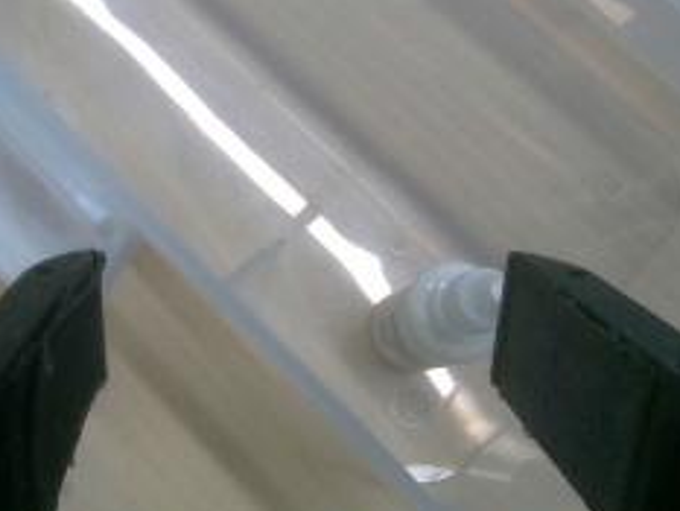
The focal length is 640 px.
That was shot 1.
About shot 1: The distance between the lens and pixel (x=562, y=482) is 240 mm.
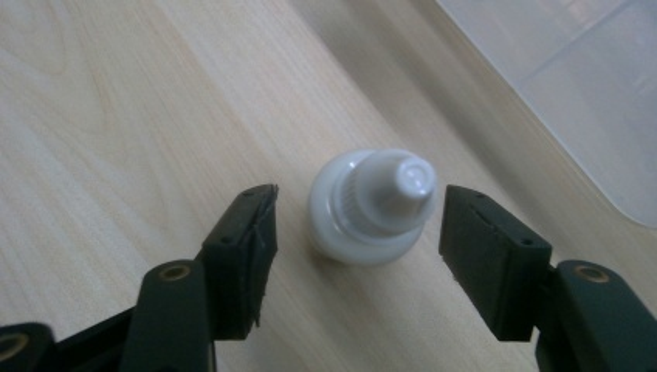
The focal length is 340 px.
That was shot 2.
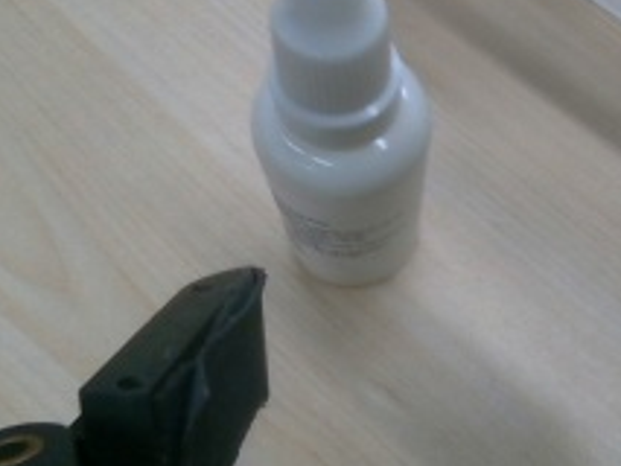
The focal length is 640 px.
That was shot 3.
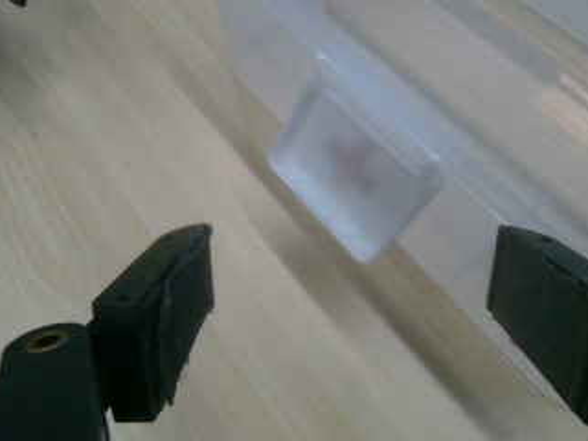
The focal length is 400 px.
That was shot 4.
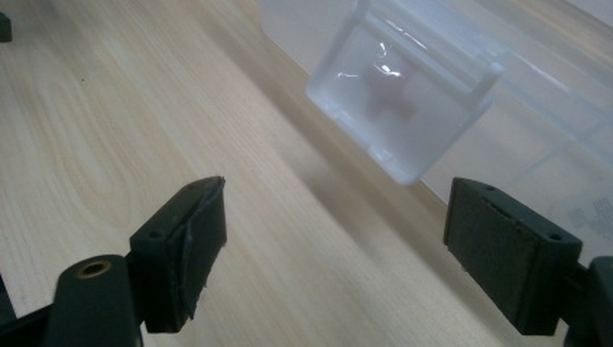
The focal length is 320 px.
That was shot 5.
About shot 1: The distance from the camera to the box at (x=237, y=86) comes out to 252 mm.
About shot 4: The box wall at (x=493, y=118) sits 253 mm from the camera.
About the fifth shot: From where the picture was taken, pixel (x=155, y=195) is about 183 mm away.
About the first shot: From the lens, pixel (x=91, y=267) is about 90 mm away.
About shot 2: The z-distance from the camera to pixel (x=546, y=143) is 150 mm.
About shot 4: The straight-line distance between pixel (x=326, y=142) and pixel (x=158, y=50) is 180 mm.
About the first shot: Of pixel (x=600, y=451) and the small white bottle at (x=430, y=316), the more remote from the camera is the small white bottle at (x=430, y=316).
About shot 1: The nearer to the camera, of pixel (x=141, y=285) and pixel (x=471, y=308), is pixel (x=471, y=308).
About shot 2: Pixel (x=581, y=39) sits 161 mm from the camera.
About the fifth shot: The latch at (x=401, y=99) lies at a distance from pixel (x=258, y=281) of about 114 mm.
